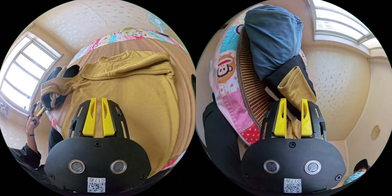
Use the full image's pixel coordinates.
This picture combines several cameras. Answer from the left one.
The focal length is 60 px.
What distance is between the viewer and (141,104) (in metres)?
0.159

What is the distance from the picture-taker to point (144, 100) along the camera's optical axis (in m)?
0.157

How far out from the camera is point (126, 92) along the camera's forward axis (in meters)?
0.207

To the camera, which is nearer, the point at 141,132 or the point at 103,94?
the point at 141,132

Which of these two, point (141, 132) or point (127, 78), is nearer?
point (141, 132)

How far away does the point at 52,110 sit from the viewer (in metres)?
0.533

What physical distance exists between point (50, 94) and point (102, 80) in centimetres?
41.8

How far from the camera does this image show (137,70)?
19.9cm

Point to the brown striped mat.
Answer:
[114, 47]

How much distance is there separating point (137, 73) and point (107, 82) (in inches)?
5.92

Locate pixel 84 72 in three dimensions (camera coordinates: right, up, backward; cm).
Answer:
(-9.8, 19.6, -38.0)

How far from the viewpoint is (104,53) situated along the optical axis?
17.18 inches

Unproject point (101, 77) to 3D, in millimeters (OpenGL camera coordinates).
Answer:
(22, 119, -292)

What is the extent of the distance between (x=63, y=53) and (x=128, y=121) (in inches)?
90.40

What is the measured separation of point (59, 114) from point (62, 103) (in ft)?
0.329

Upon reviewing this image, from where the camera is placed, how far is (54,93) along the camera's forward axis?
1.216 ft

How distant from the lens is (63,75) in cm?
44.0
